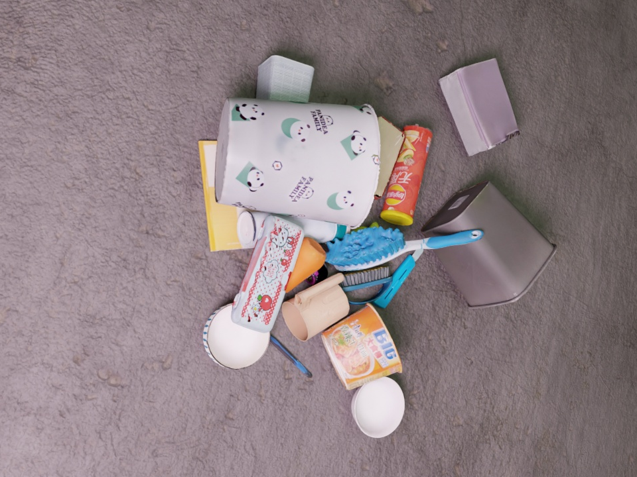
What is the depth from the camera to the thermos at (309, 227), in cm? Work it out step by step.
Edge pixels: (236, 229), (350, 229)
Physical size across the line of sight: about 21.7 cm
Size in the image = 350 - 236 = 114 px
Focal length: about 610 px
Depth = focal length * physical size / size in the image = 610 * 21.7 / 114 = 116.1 cm
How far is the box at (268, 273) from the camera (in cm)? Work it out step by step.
Edge pixels: (288, 221), (248, 328)
Physical size across the line of sight: about 20.1 cm
Size in the image = sqrt((288 - 248)^2 + (328 - 221)^2) = 114 px
Depth = focal length * physical size / size in the image = 610 * 20.1 / 114 = 107.6 cm
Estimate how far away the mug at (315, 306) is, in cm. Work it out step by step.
Edge pixels: (282, 314), (344, 277)
Physical size across the line of sight: about 13.8 cm
Size in the image = sqrt((344 - 282)^2 + (314 - 277)^2) = 72 px
Depth = focal length * physical size / size in the image = 610 * 13.8 / 72 = 116.9 cm
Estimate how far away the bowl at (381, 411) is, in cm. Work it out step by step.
Edge pixels: (378, 378), (378, 438)
Physical size across the line of sight: about 12.1 cm
Size in the image = 438 - 378 = 60 px
Depth = focal length * physical size / size in the image = 610 * 12.1 / 60 = 123.0 cm
